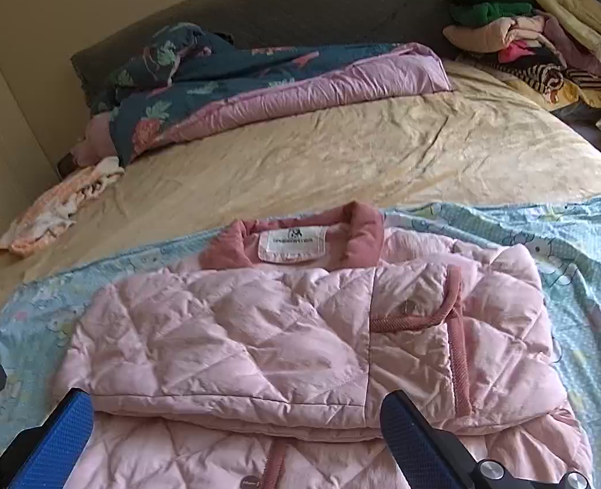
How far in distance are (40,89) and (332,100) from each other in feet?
7.29

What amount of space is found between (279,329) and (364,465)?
0.13m

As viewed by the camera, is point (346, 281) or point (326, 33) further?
point (326, 33)

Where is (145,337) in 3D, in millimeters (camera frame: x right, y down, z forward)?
(-153, 91, 320)

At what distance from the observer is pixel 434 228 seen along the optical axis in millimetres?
458

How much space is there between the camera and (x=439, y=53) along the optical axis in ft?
5.12

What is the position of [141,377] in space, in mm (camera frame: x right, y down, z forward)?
(-139, 116, 275)

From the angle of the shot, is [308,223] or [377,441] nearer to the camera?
[377,441]

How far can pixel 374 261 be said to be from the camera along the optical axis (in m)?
0.39

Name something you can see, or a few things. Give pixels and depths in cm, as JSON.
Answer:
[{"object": "white neck label", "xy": [291, 245], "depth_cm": 46.6}]

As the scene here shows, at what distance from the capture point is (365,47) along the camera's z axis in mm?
1111

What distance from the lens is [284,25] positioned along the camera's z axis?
157.4 cm

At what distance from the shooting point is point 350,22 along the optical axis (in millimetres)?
1537

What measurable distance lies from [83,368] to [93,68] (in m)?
2.06

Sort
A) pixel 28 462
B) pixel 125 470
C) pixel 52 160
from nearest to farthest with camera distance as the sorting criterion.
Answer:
pixel 28 462 → pixel 125 470 → pixel 52 160

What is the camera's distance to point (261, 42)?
63.67 inches

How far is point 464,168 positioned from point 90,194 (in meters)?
1.08

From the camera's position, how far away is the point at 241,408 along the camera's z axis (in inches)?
9.64
